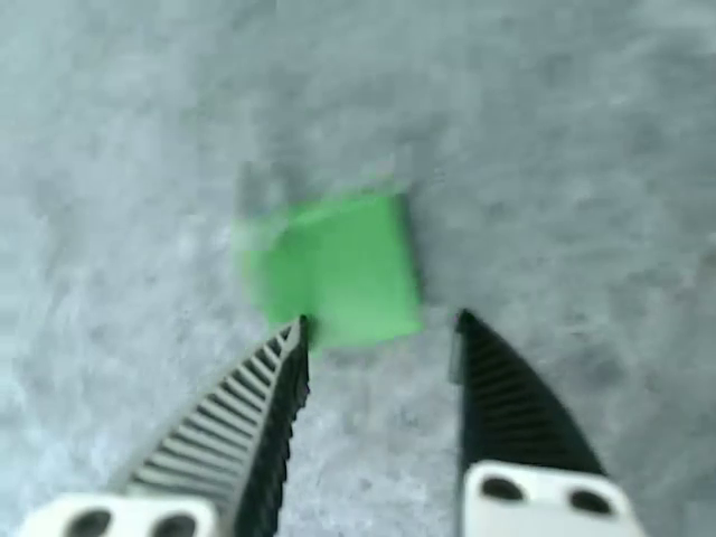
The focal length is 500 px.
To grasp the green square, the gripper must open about 40 mm.
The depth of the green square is 118 mm.
